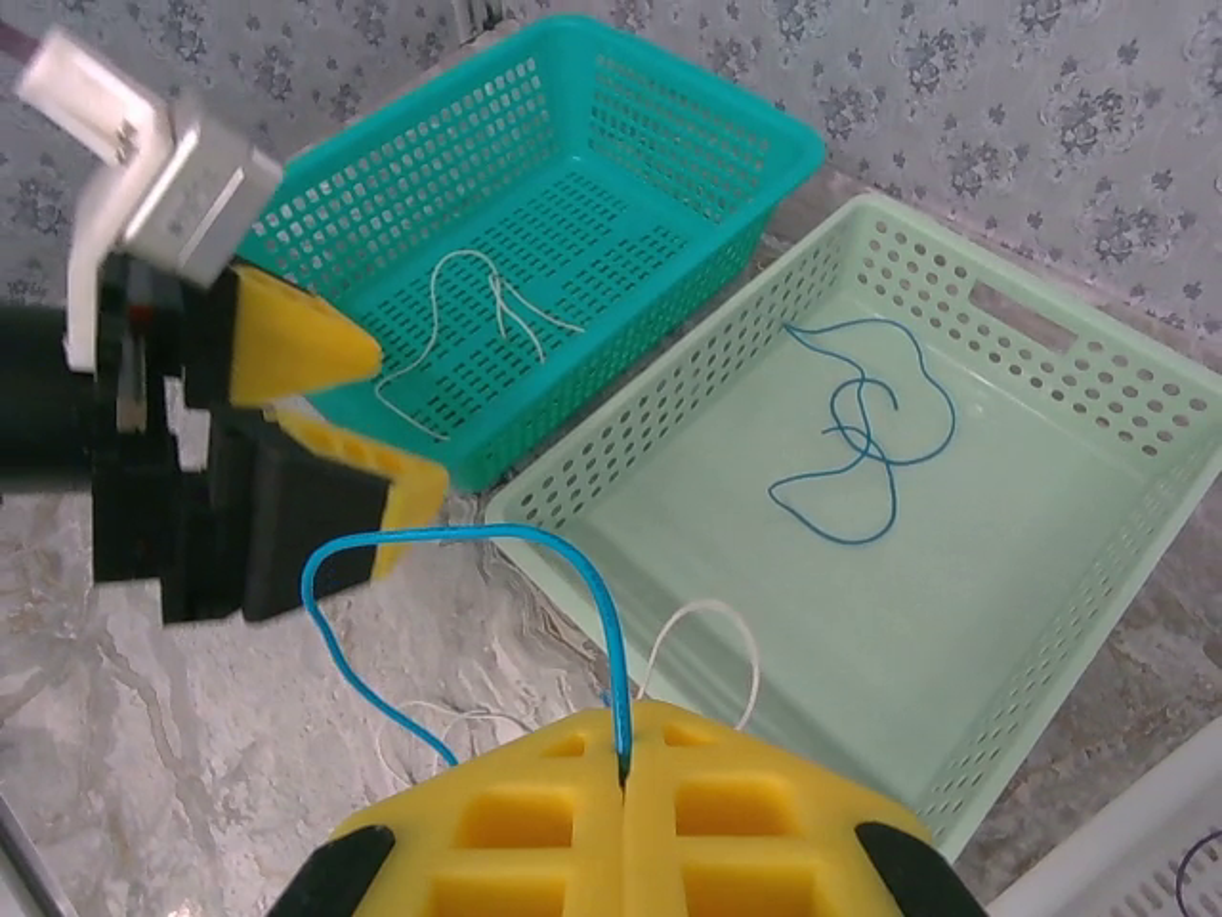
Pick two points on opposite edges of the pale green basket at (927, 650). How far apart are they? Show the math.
Real size ≈ 25.1 cm
Opposite edges: (671, 351), (1100, 644)
Size in pixels = √((1100 - 671)² + (644 - 351)²) = 520 px
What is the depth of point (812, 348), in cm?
52.0
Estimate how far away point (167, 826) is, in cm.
38.2
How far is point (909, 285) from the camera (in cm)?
50.0
